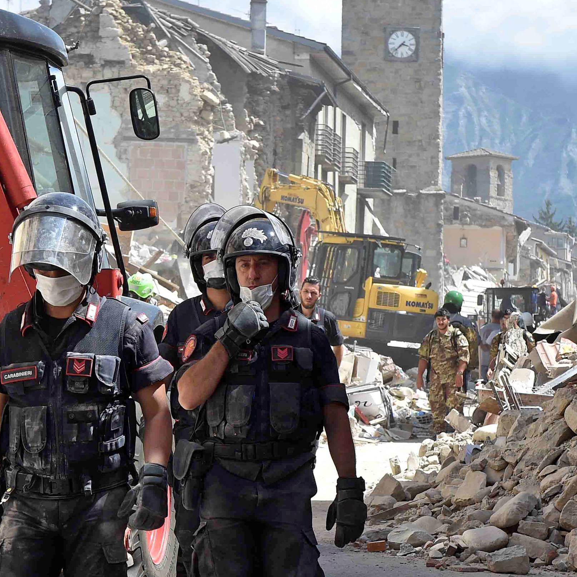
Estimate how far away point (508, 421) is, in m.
22.344
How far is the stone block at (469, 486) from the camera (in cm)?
1915.6
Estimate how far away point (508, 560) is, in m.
15.633
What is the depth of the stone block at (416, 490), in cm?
2107.8
